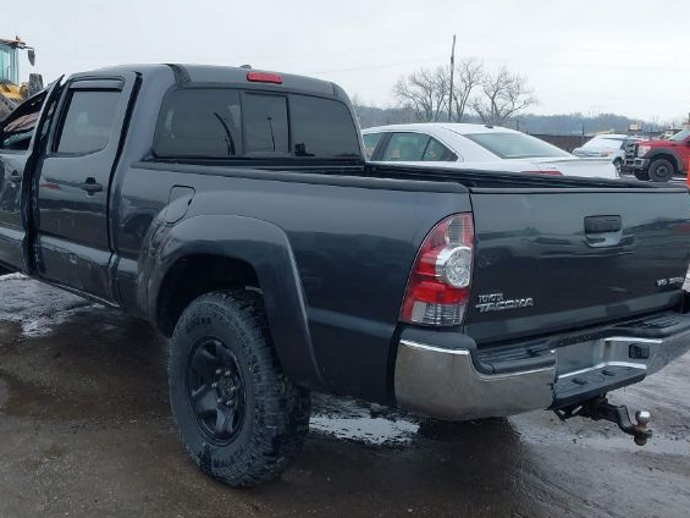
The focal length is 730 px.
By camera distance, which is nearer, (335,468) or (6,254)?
(335,468)

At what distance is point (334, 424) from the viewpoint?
13.9ft

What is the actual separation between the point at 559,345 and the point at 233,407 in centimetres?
145

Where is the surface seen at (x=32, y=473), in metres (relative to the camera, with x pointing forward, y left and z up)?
(3.43, 1.47, -1.01)

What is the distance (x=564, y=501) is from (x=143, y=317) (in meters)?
2.24

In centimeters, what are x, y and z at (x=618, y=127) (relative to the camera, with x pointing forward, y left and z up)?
(7793, -2848, 1376)

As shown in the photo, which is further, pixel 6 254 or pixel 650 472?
pixel 6 254

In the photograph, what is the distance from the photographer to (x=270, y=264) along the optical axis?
303 cm

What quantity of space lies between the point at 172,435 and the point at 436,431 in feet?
4.77

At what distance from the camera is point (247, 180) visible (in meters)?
3.25

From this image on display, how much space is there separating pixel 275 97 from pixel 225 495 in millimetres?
2458

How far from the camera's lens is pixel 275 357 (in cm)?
315

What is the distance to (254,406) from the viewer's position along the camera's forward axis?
3.13m

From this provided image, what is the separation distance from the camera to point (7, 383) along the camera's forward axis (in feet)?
14.9

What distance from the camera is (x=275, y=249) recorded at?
3013 mm

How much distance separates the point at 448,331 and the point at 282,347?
0.73 metres

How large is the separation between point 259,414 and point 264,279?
0.58 metres

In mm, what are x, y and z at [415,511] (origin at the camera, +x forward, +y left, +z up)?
(3339, -310, -1116)

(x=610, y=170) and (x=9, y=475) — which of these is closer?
(x=9, y=475)

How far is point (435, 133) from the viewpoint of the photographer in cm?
893

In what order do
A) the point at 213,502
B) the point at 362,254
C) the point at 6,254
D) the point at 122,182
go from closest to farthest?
1. the point at 362,254
2. the point at 213,502
3. the point at 122,182
4. the point at 6,254

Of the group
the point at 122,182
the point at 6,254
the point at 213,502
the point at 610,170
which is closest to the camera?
the point at 213,502

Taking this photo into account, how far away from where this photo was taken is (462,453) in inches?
155
